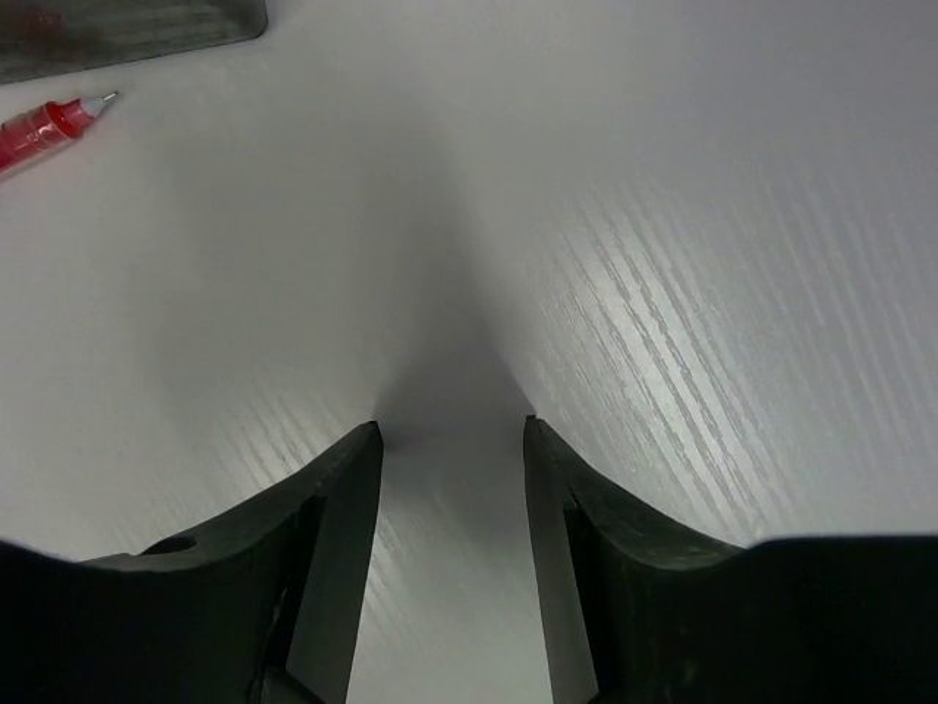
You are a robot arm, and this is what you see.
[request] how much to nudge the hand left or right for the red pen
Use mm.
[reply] With respect to the gripper tips, the lateral displacement of the red pen is 95mm left.
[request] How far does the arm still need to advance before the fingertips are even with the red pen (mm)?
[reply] The gripper's remaining advance to be level with the red pen is 47mm.
